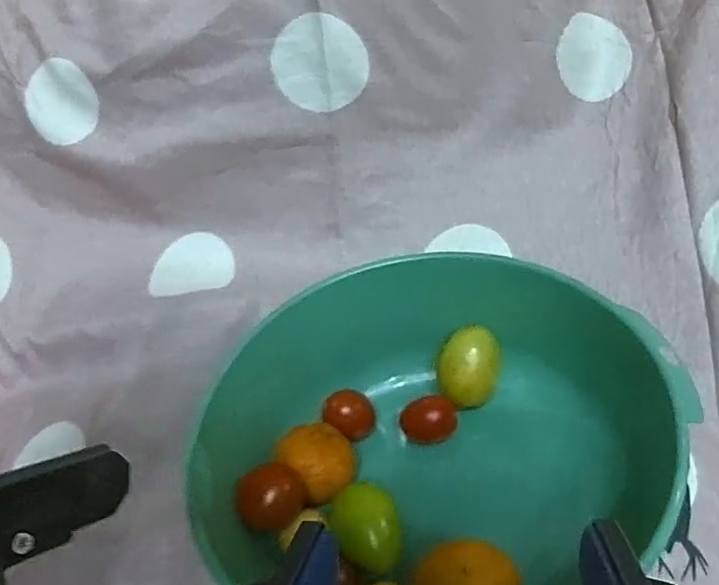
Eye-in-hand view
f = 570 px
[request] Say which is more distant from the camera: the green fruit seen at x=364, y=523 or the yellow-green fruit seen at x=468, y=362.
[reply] The yellow-green fruit.
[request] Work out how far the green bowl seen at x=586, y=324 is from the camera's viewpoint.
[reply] Around 25.7 cm.
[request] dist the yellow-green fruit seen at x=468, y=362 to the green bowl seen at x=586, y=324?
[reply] Around 6.4 cm.
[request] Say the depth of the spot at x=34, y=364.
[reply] Around 40.4 cm.
